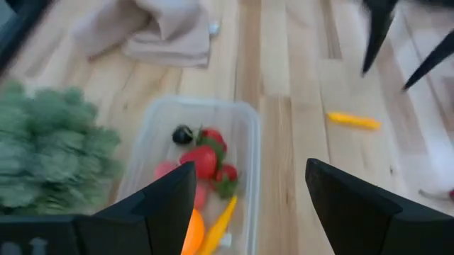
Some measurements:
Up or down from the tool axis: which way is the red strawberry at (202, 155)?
Down.
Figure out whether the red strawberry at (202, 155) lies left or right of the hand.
left
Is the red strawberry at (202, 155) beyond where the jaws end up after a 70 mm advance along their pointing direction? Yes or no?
Yes.
